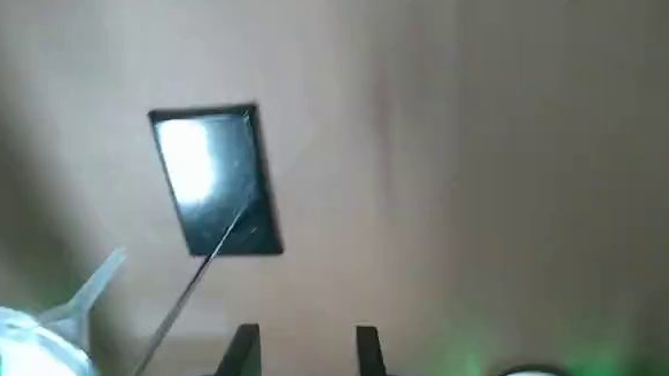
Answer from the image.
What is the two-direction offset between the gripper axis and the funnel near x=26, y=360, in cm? left: 16.1, down: 4.8
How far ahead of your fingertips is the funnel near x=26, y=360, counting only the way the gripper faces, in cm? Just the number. 8.1
